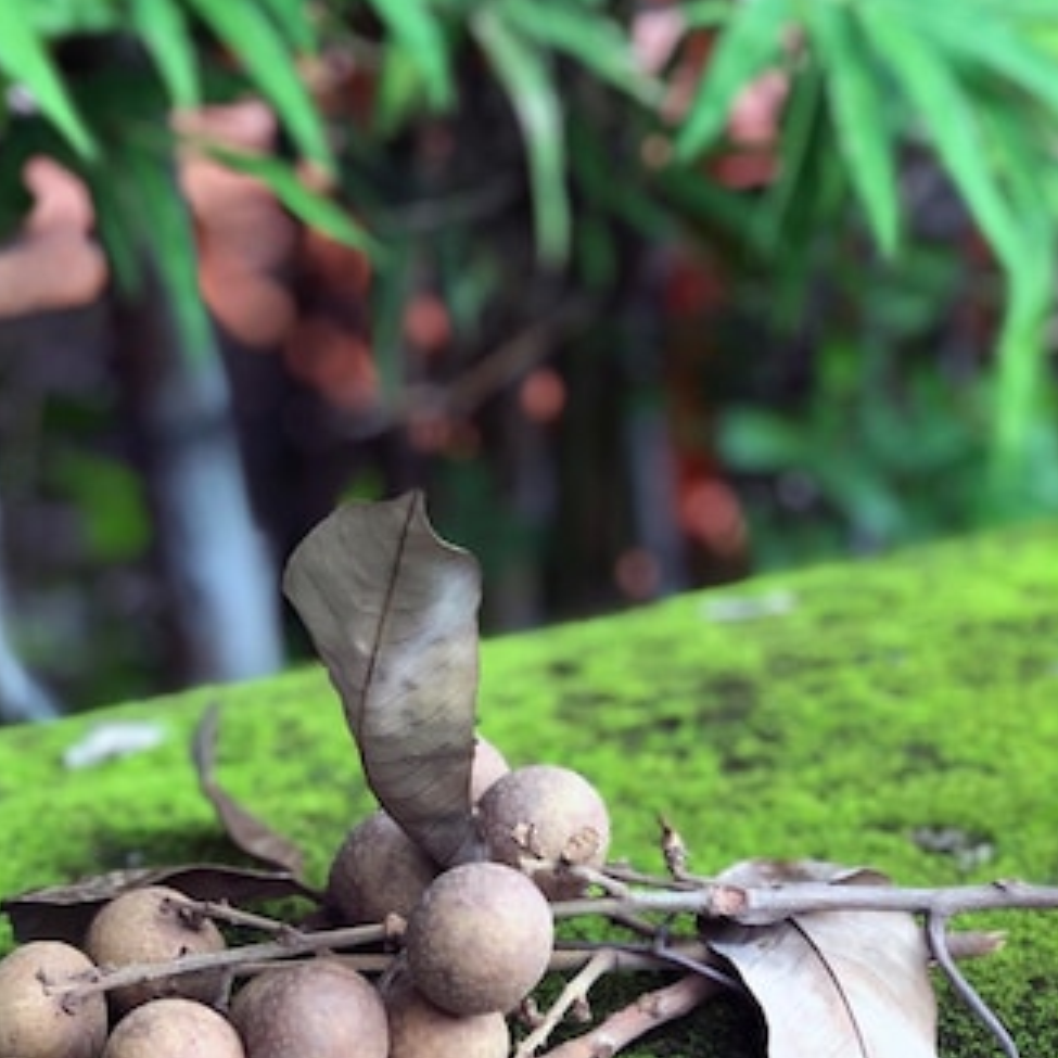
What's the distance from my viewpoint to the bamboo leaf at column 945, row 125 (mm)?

The camera is 898 mm from the bamboo leaf at column 945, row 125.

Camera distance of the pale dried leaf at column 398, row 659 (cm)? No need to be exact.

Looks like 51 cm.

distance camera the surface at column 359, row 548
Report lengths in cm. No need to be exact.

Roughly 50 cm from the viewpoint.

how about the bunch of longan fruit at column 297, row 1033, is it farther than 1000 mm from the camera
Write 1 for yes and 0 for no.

0

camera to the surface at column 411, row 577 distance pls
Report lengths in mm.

Its depth is about 501 mm.

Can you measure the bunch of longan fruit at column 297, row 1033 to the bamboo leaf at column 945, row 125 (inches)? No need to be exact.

About 19 in.

